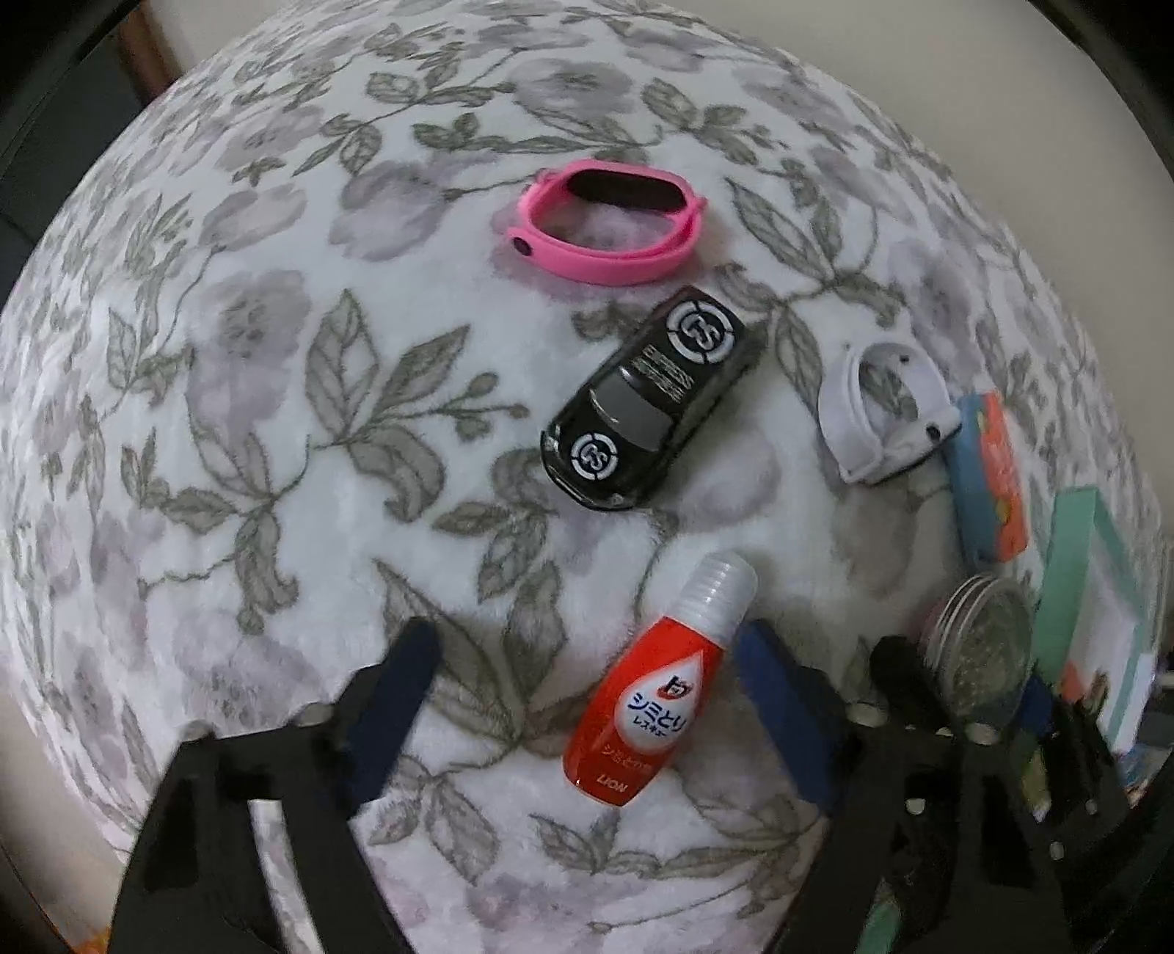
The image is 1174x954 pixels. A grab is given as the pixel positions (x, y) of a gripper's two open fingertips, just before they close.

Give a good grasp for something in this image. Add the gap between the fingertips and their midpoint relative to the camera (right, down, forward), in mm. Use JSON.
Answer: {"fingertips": [[837, 322], [917, 485]], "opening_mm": 66, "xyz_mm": [106, -36, 133]}

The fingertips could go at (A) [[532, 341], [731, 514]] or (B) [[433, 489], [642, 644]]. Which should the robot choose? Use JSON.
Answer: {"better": "A", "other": "misses"}

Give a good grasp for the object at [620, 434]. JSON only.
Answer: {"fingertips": [[574, 348], [715, 469]]}

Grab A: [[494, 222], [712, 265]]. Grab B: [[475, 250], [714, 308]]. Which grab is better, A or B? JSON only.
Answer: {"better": "A", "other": "slips"}

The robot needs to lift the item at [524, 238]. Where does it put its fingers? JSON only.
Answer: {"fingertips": [[492, 210], [722, 255]]}

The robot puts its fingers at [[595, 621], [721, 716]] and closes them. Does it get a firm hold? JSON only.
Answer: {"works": true}

